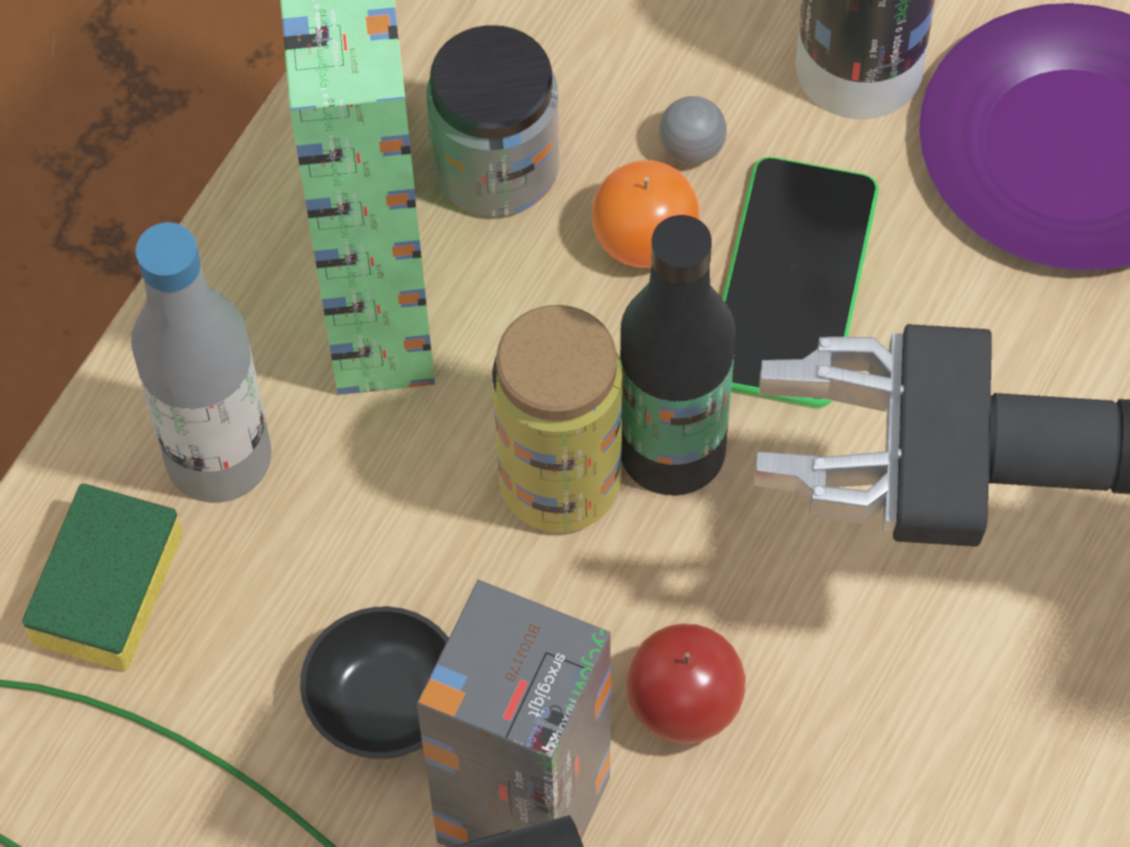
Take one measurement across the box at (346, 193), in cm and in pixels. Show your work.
True size ≈ 5.5 cm
Endpoints: (305, 198), (413, 186)
Size in pixels = sqrt((413 - 305)^2 + (198 - 186)^2) = 109 px
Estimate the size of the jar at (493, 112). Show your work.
True size ≈ 11.3 cm
Endpoints: (487, 26), (500, 214)
Size in pixels = sqrt((500 - 487)^2 + (214 - 26)^2) = 188 px
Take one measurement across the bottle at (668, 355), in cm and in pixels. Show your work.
True size ≈ 5.9 cm
Endpoints: (620, 355), (733, 355)
Size in pixels = 733 - 620 = 113 px
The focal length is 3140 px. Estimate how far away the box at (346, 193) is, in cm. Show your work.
Distance from the camera = focal length * true size / size in pixels = 3140 * 5.5 / 109 = 158.4 cm
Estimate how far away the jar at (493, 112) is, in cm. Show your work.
Distance from the camera = focal length * true size / size in pixels = 3140 * 11.3 / 188 = 188.7 cm
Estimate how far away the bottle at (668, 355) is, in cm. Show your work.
Distance from the camera = focal length * true size / size in pixels = 3140 * 5.9 / 113 = 163.9 cm
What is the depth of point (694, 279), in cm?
155.7
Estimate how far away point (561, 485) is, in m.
1.673
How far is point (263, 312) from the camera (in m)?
1.798
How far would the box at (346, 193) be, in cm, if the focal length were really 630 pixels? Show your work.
Distance from the camera = focal length * true size / size in pixels = 630 * 5.5 / 109 = 31.8 cm
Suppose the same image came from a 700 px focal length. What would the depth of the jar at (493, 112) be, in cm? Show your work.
Distance from the camera = focal length * true size / size in pixels = 700 * 11.3 / 188 = 42.1 cm
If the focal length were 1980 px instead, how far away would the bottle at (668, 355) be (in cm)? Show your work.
Distance from the camera = focal length * true size / size in pixels = 1980 * 5.9 / 113 = 103.4 cm
